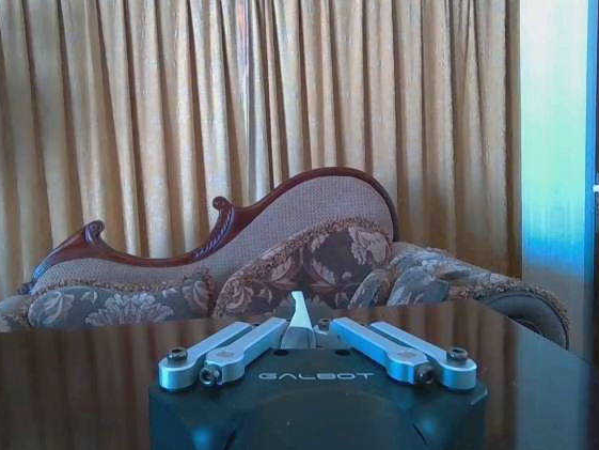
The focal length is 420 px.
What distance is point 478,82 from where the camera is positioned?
255.3 cm

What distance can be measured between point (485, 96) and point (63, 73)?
244.6 cm

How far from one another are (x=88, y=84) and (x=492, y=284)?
2215 millimetres

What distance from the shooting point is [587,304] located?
1.798m

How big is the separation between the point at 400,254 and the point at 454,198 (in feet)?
3.414

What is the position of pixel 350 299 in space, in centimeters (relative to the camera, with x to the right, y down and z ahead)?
(19.5, 28.5, 161.9)

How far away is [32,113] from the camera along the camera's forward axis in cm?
221.4

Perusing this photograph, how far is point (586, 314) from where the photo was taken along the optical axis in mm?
1809

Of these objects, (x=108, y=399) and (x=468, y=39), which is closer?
(x=108, y=399)

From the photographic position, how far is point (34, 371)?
53.4 cm

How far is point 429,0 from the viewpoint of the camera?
2.472 meters

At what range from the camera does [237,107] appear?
234.6 cm

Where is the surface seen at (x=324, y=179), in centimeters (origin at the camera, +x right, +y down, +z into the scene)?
(11.1, -21.0, 190.8)

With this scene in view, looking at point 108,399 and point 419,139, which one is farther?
point 419,139

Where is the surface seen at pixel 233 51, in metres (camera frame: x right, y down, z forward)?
(-0.372, -0.975, 2.314)

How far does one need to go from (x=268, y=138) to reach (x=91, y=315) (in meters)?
1.349

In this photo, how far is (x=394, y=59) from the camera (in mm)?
2467

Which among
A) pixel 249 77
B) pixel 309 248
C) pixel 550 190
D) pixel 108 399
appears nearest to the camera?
pixel 108 399

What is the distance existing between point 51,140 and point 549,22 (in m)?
2.569

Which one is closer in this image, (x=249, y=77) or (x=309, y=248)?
(x=309, y=248)

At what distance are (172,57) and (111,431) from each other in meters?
2.260

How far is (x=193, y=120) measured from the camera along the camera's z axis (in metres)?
2.320

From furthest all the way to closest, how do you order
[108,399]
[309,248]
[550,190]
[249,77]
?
[249,77]
[550,190]
[309,248]
[108,399]
